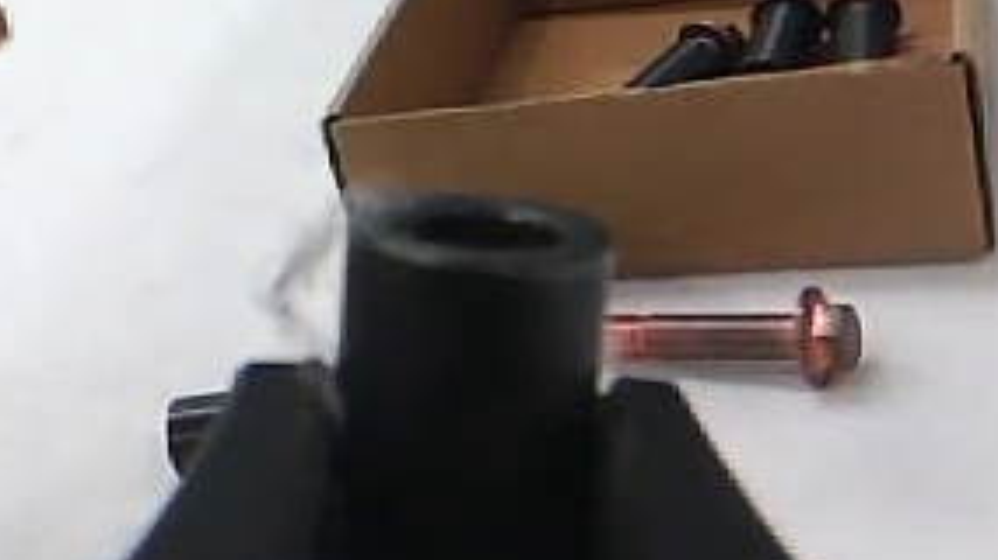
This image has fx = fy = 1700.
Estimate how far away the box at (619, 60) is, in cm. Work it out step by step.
Physical span: about 14.9 cm
Edges: (348, 77), (984, 39)
Apparent span = sqrt((984 - 348)^2 + (77 - 39)^2) = 637 px
Distance = focal length * physical span / apparent span = 1700 * 14.9 / 637 = 39.8 cm
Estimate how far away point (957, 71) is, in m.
0.35
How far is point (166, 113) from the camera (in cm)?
53.1
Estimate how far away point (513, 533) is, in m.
0.11
